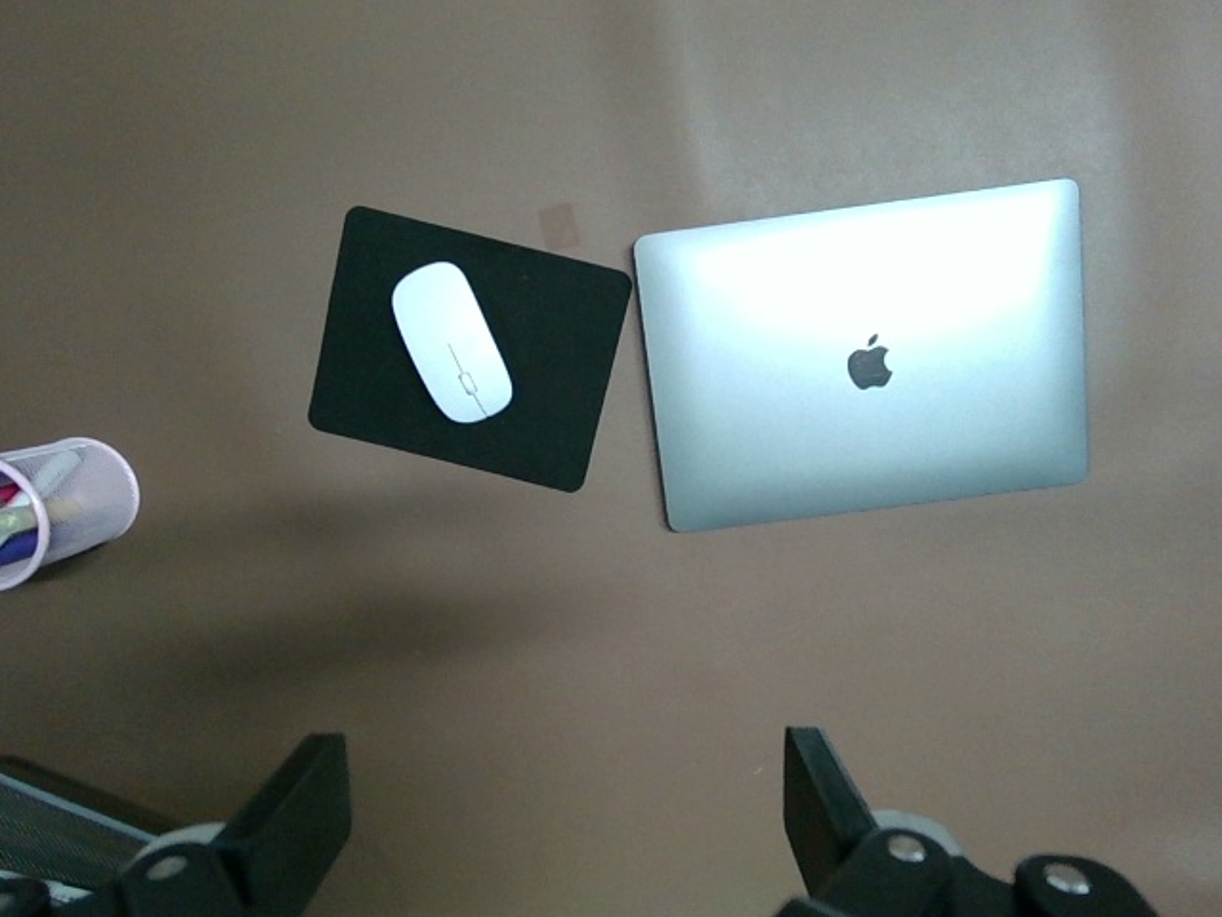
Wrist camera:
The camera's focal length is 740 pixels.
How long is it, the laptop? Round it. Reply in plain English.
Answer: Roughly 12 inches at its longest.
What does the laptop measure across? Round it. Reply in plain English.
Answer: Around 8 inches, I'd say.
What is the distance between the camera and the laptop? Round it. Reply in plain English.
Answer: It's about 20 inches away.
